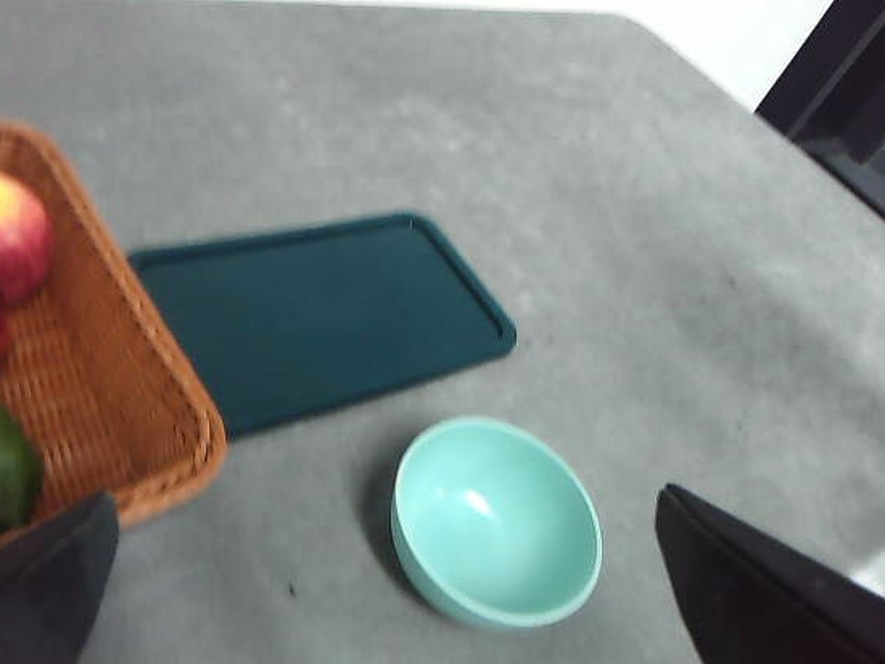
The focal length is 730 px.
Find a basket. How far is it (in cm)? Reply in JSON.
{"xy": [97, 381], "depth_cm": 42.2}
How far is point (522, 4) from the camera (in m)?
1.03
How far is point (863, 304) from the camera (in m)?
0.79
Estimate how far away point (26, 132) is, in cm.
46.8
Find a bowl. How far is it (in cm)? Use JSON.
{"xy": [498, 542], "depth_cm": 44.1}
